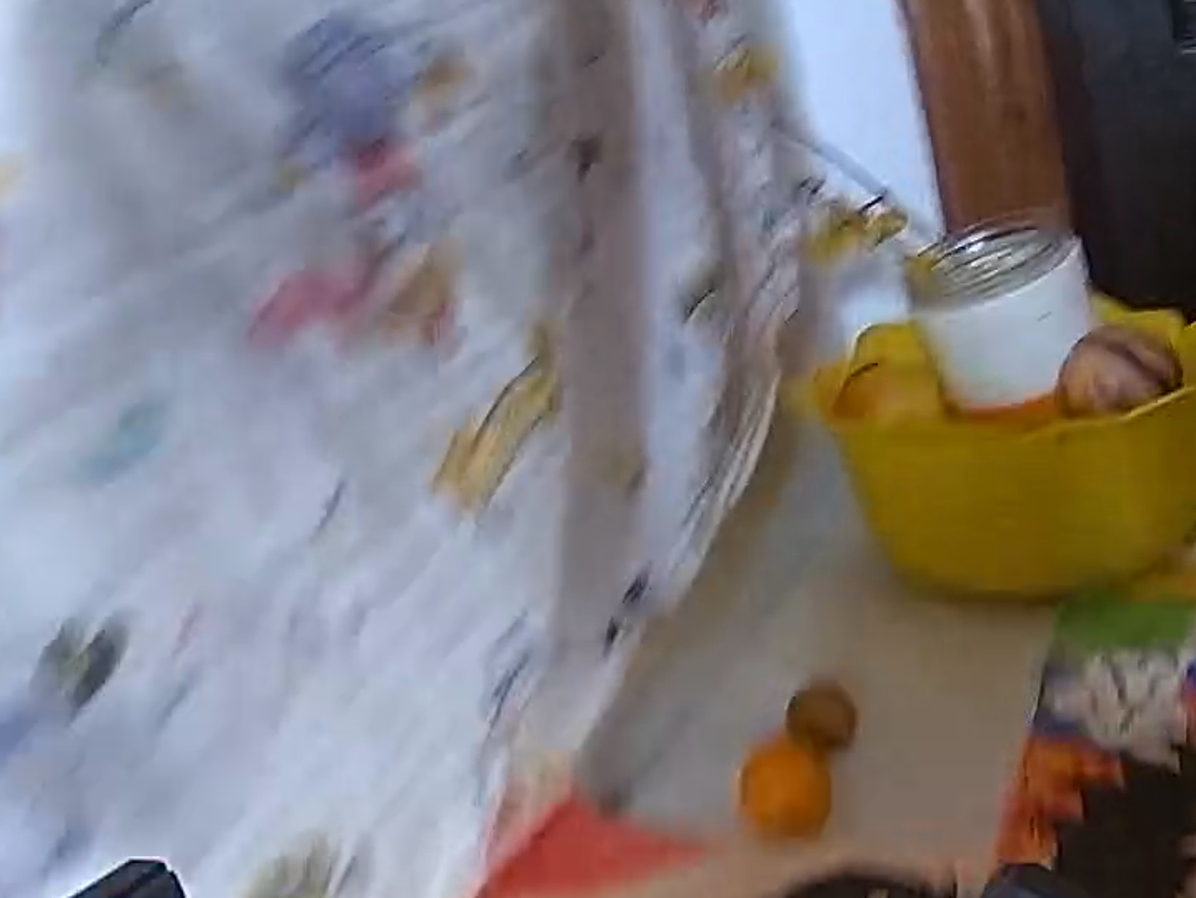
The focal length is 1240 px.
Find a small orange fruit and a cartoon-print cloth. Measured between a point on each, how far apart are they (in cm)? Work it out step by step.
Small orange fruit: pixel (780, 782), depth ≈ 41.3 cm
Cartoon-print cloth: pixel (20, 240), depth ≈ 19.9 cm
Gap in the image plane ≈ 21.2 cm
Depth gap = 41.3 - 19.9 = 21.4 cm
Straight-line distance = sqrt(gap in the image plane^2 + depth gap^2) = sqrt(21.2^2 + 21.4^2) = 30.1 cm
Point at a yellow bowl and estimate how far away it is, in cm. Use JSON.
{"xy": [1075, 503], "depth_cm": 48.3}
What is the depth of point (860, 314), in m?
0.671
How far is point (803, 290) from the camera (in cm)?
57.6
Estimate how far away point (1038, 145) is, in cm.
62.3
